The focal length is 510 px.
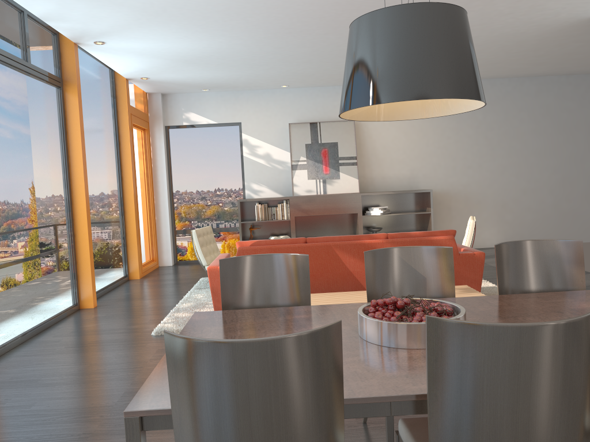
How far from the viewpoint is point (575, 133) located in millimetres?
9564

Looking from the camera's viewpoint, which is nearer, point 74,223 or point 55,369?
point 55,369

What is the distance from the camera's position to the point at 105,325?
17.3 ft

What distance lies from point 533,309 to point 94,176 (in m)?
6.02

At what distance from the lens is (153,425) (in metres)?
1.49

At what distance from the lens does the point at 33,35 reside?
5380 millimetres

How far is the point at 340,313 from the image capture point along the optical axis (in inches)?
96.4

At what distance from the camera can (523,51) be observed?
7510 mm

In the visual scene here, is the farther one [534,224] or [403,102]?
[534,224]

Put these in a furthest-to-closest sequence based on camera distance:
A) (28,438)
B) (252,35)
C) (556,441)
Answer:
1. (252,35)
2. (28,438)
3. (556,441)

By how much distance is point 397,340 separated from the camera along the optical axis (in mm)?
1887

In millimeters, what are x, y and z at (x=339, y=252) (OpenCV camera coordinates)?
(411, 336, 4708)

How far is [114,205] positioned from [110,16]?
321 centimetres

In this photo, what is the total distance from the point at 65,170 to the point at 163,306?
1970 mm

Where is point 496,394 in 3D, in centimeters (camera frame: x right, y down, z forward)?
(51, 45, 128)

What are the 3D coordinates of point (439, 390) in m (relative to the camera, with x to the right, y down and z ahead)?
(0.39, 0.46, 1.36)

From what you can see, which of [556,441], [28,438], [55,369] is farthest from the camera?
[55,369]

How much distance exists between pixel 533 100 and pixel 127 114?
23.7ft

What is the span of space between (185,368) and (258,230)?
8.09 meters

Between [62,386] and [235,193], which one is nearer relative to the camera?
[62,386]

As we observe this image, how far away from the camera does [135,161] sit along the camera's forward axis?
858cm

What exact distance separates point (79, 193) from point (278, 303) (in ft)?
13.7

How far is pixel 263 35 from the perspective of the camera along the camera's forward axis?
240 inches
